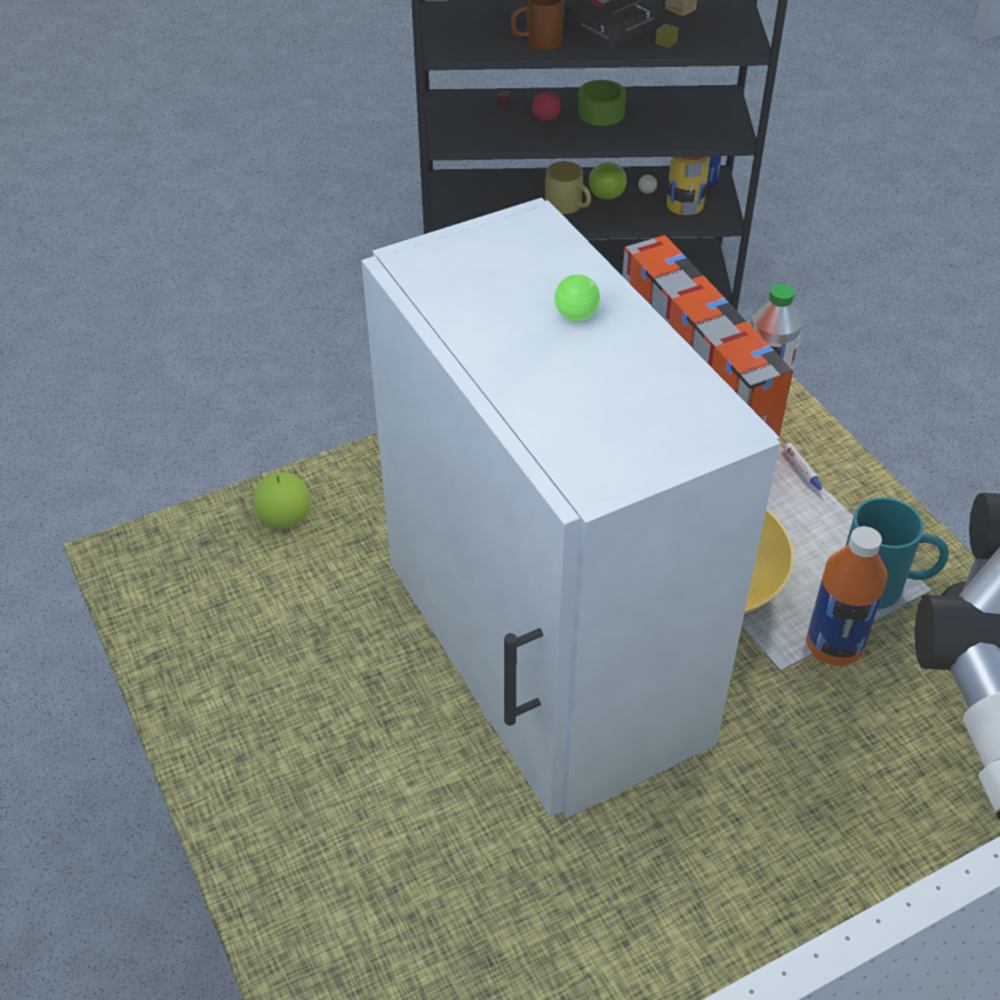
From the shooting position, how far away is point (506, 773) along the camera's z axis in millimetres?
1360

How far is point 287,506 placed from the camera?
5.082 ft

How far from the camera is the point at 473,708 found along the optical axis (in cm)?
141.4

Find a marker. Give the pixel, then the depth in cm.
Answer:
[802,466], 164.1 cm

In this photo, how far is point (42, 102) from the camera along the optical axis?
3564 mm

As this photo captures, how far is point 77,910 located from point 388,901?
922 mm

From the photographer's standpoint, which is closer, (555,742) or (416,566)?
(555,742)

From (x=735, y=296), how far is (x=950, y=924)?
238.8cm

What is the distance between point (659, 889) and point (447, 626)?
34.8 centimetres

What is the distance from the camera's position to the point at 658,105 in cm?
276.8

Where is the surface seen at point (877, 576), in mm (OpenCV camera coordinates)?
(386, 78, 1359)

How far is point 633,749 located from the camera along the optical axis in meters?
1.296

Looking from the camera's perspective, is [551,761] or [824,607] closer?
[551,761]

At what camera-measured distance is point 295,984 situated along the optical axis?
47.60 inches

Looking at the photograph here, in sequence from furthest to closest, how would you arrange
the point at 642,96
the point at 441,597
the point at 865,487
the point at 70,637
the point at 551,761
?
the point at 642,96, the point at 70,637, the point at 865,487, the point at 441,597, the point at 551,761

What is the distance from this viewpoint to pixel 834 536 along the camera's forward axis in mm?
1578

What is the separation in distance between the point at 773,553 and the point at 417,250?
565 millimetres

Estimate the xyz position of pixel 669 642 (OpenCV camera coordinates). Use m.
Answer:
(0.152, 0.128, 1.190)
